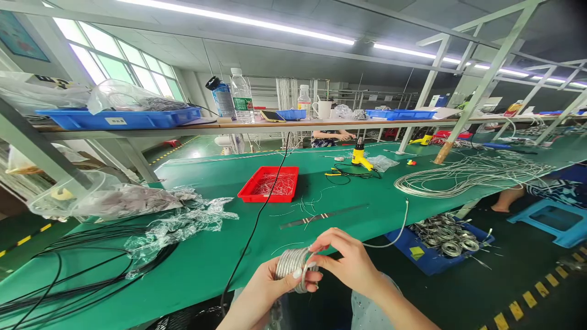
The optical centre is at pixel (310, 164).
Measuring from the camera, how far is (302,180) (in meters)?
0.905

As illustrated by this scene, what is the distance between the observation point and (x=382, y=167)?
1.108m

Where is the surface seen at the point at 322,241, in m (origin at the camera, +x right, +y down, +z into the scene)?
(0.018, 0.159, 0.228)

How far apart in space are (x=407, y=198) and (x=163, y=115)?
102.9 cm

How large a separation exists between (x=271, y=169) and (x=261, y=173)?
67mm

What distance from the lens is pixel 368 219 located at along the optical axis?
587 millimetres

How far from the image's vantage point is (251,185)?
30.65 inches

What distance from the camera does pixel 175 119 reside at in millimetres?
457

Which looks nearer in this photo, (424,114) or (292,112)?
(292,112)

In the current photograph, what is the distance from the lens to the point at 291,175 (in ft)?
3.015

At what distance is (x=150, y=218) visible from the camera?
22.75 inches

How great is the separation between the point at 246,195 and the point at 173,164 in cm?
90.2

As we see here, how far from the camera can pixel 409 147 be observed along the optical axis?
196.2 cm

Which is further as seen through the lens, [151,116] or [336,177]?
[336,177]

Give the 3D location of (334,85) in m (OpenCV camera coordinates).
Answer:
(1.041, -4.590, 6.526)

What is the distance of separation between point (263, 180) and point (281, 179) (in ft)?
0.345

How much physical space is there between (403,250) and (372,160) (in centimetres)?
92.0

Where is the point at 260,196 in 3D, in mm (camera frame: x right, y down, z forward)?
(-234, 200, 678)

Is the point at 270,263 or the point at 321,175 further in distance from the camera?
the point at 321,175

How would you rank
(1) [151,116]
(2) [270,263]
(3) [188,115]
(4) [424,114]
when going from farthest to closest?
(4) [424,114]
(3) [188,115]
(1) [151,116]
(2) [270,263]

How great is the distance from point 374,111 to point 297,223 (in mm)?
939

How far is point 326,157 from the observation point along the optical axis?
4.252 ft

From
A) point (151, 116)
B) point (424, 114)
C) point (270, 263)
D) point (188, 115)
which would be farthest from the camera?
point (424, 114)
